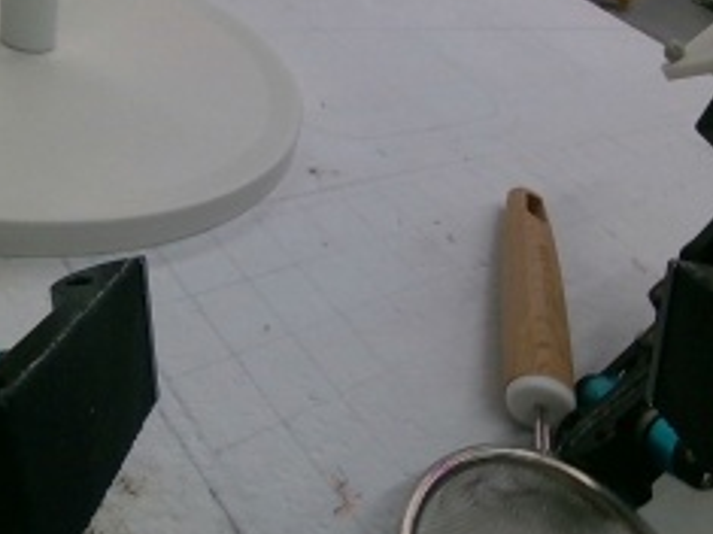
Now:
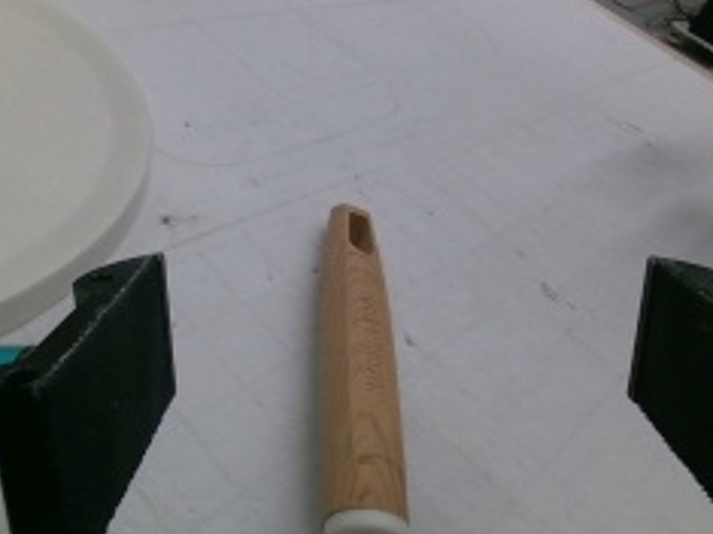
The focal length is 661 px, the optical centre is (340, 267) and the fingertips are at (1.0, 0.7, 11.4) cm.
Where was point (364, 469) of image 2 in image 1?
[542, 351]
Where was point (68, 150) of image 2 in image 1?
[235, 109]
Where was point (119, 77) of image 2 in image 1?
[271, 61]
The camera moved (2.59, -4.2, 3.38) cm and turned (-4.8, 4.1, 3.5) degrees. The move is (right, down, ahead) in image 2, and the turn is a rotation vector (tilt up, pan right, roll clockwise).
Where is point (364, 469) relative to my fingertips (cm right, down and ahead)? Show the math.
In image 1: (542, 351)
Lens distortion: small
Without the rotation = (542, 351) rotated by (4.8, -4.1, -3.5) degrees = (493, 283)
Disparity in y = 283 − 469 = -186 px
Pixels from centre = 283 − 267 = 16 px
Depth = (focal length × move down − pixels from centre × move ahead) ÷ disparity = (661 × (-4.2) − 16 × 3.38) ÷ (-186) = (-2776.2 − 54.08) ÷ (-186) = -2830.28 ÷ (-186) = 15.2 cm
Right of the camera = (x − centre x) × depth ÷ focal length = (364 − 340) × 15.2 ÷ 661 = 0.6 cm
Down from the camera = (y − centre y) × depth ÷ focal length = (469 − 267) × 15.2 ÷ 661 = 4.6 cm
From the fingertips = (right, down, depth) − fingertips = (0.6, 4.6, 15.2) − (1.0, 0.7, 11.4) = (-0.4, 3.9, 3.8) cm
Between the fingers? no
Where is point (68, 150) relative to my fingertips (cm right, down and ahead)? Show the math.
In image 1: (235, 109)
Lens distortion: small
Without the rotation = (235, 109) rotated by (4.8, -4.1, -3.5) degrees = (171, 55)
Disparity in x = 171 − 68 = 103 px
Pixels from centre = 171 − 340 = -169 px
Depth = (focal length × move right − pixels from centre × move ahead) ÷ disparity = (661 × 2.59 − (-169) × 3.38) ÷ 103 = (1711.99 − (-571.22)) ÷ 103 = 2283.21 ÷ 103 = 22.2 cm
Right of the camera = (x − centre x) × depth ÷ focal length = (68 − 340) × 22.2 ÷ 661 = -9.1 cm
Down from the camera = (y − centre y) × depth ÷ focal length = (150 − 267) × 22.2 ÷ 661 = -3.9 cm
From the fingertips = (right, down, depth) − fingertips = (-9.1, -3.9, 22.2) − (1.0, 0.7, 11.4) = (-10.1, -4.6, 10.8) cm
Between the fingers? no
